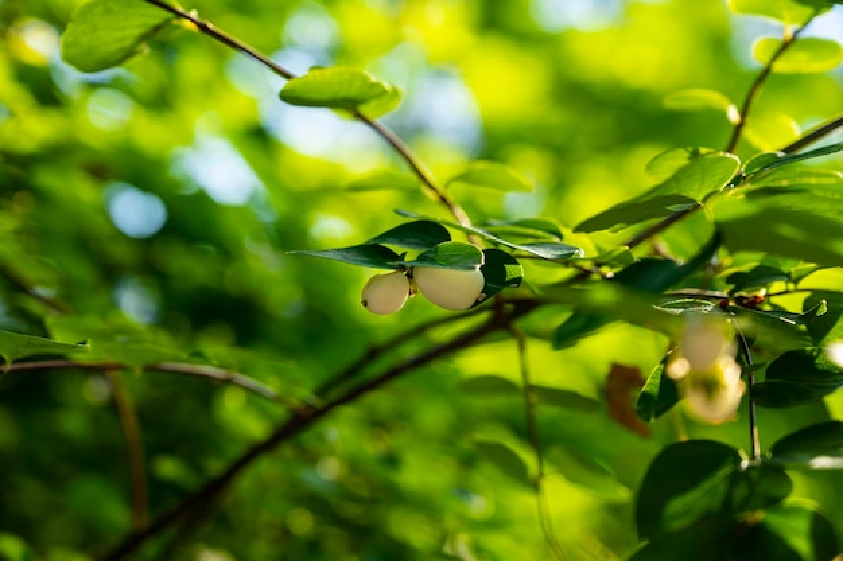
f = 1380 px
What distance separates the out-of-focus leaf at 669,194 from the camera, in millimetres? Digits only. 223
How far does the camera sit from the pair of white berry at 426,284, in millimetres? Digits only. 215
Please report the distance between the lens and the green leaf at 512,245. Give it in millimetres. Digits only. 210
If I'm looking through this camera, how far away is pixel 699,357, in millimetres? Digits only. 191
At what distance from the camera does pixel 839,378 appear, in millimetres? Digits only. 216
